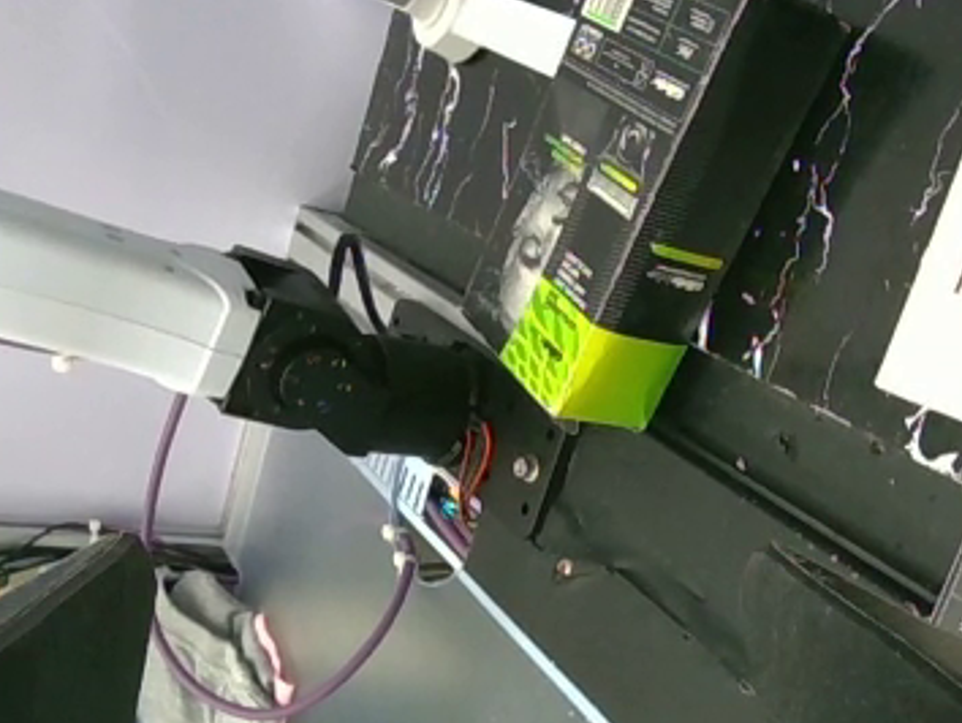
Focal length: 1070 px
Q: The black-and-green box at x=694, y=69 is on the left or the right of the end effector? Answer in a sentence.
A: Relative to my fingers, the black-and-green box at x=694, y=69 is on my right.
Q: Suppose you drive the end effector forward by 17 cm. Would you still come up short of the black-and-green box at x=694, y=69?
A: yes
